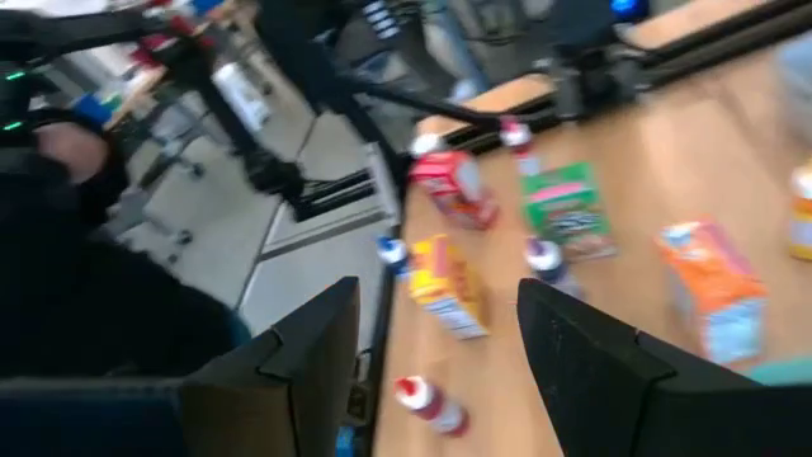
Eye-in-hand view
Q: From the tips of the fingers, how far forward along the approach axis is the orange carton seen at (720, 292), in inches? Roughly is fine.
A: 6 in from the fingertips.
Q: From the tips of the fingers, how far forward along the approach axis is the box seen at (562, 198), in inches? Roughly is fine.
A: 12 in from the fingertips.
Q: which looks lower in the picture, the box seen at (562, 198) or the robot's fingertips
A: In the picture, the robot's fingertips appear lower than the box seen at (562, 198).
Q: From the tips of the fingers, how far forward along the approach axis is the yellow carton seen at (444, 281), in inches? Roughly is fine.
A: 11 in from the fingertips.
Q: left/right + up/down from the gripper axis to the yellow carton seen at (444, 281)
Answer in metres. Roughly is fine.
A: In the gripper's frame, pointing the fingers straight at the yellow carton seen at (444, 281) calls for a shift of 0.03 m right and 0.15 m down.
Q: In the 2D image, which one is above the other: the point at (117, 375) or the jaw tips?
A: The jaw tips appear above the point at (117, 375) in the 2D image.
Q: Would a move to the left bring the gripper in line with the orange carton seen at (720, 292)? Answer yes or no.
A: No.
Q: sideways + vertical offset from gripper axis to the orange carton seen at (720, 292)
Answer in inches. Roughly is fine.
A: The sideways and vertical offset from the gripper's axis to the orange carton seen at (720, 292) is 8 in right and 3 in down.
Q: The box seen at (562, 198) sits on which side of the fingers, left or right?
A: Pretty sure it's right.
